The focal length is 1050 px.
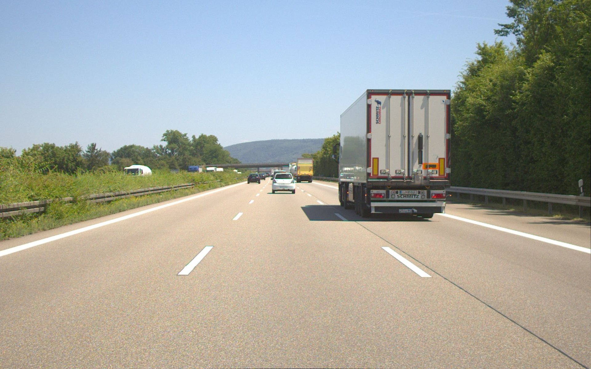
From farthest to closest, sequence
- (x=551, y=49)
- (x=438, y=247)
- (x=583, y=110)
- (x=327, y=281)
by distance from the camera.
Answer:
1. (x=551, y=49)
2. (x=583, y=110)
3. (x=438, y=247)
4. (x=327, y=281)

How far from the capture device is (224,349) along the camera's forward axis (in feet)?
29.8

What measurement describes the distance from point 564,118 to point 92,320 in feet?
124

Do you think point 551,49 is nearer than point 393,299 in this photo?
No

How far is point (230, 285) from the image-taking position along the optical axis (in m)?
14.1

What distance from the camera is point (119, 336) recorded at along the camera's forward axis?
9.67m

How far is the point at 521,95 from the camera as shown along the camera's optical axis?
2045 inches

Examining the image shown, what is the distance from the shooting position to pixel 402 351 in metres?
9.00

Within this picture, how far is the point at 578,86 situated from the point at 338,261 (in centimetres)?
2781

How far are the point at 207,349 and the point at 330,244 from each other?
13072mm

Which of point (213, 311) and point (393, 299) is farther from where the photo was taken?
point (393, 299)

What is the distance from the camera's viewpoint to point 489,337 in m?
9.83

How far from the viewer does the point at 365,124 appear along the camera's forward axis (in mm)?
37146

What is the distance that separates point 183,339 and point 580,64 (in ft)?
112

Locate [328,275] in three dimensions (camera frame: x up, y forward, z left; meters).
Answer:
(-1.38, 15.50, -0.52)

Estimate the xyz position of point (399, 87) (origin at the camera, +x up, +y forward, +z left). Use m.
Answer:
(2.76, 31.38, -3.14)

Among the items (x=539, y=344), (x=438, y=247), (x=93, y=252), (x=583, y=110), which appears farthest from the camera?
(x=583, y=110)

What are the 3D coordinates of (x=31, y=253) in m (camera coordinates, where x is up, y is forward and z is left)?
(-1.32, 19.30, 4.80)

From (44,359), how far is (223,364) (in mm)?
1443

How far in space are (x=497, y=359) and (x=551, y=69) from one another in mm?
38881

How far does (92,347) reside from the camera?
9018mm

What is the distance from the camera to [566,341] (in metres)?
9.65
